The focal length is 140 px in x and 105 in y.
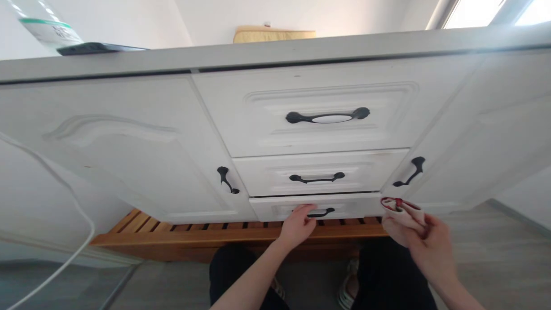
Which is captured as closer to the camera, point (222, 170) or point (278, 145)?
point (278, 145)

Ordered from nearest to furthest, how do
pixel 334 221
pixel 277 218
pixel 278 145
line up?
pixel 278 145, pixel 277 218, pixel 334 221

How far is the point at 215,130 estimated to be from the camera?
267mm

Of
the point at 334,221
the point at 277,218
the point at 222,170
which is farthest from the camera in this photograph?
the point at 334,221

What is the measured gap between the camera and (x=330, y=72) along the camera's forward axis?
182mm

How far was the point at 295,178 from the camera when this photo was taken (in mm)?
356

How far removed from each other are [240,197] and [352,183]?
0.344 m

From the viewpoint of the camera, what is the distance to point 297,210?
397mm

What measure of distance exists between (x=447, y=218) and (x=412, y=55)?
917 mm

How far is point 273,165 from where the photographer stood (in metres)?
0.335

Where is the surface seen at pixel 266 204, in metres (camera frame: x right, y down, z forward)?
(-0.027, 0.211, 0.461)

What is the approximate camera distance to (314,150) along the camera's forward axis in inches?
11.58

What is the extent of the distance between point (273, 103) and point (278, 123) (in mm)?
45

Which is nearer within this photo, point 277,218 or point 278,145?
point 278,145

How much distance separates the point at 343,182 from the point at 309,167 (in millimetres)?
127

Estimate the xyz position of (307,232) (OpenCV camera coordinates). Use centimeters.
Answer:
(8.2, 25.6, 35.3)

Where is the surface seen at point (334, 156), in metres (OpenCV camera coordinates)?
(0.136, 0.003, 0.309)

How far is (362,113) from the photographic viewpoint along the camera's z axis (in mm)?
215

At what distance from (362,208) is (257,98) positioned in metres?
0.540

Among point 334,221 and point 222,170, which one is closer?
point 222,170

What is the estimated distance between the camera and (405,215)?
0.904 feet

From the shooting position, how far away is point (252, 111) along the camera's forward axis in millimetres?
230

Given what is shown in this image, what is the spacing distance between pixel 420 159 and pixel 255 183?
1.354ft
